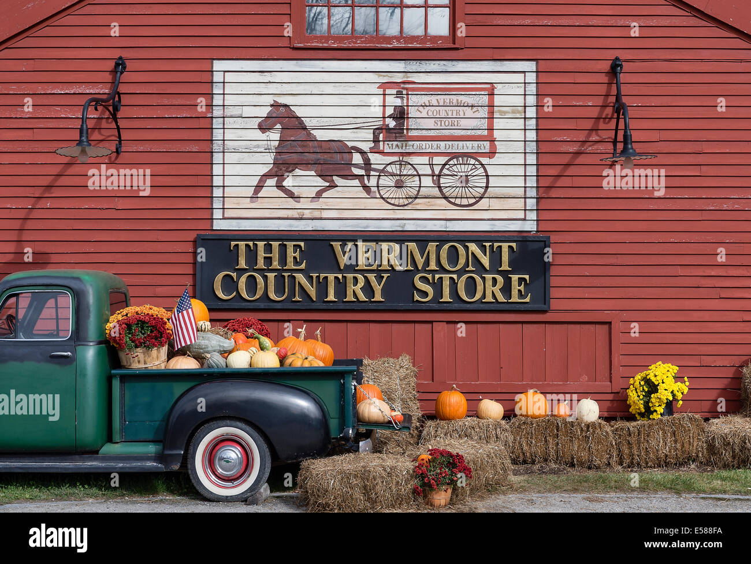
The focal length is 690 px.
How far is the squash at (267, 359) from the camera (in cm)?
687.9
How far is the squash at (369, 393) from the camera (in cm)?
729.7
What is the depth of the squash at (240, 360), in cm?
691.0
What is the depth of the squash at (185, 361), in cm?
693.4
